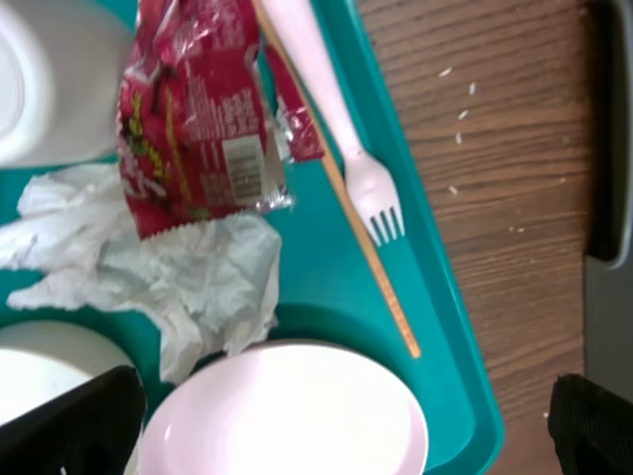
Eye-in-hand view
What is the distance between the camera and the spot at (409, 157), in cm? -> ~22.5 centimeters
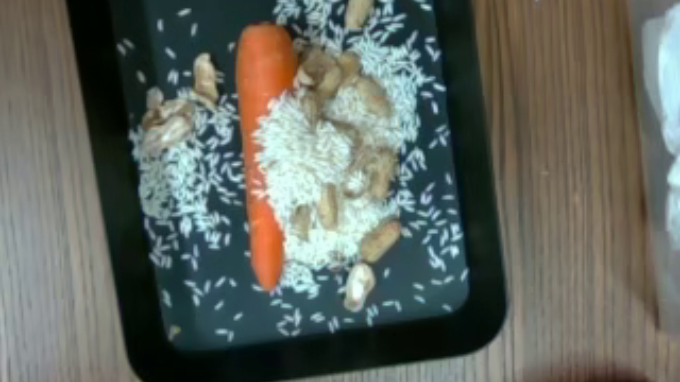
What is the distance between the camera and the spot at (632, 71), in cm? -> ~36.8 centimeters
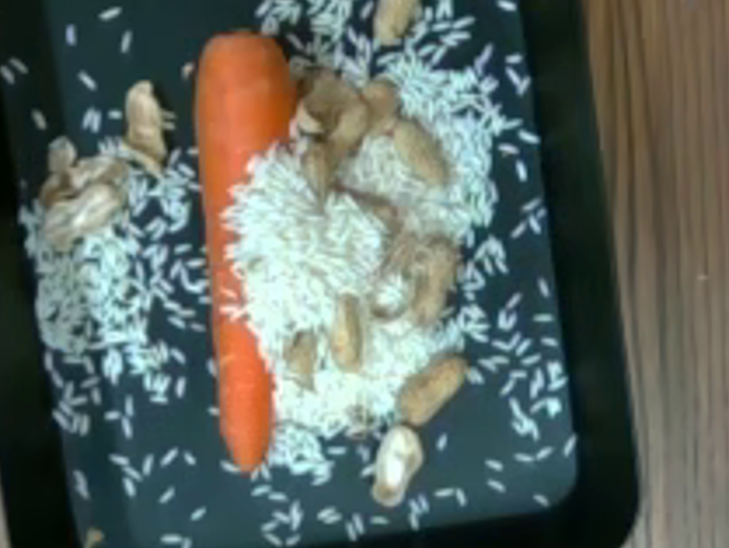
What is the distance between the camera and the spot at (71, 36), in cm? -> ~35.8 centimeters
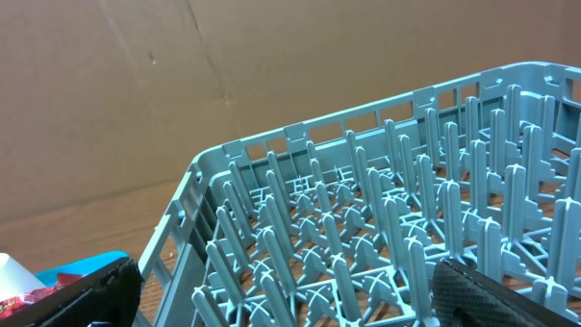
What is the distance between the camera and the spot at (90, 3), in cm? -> ~50.3 centimeters
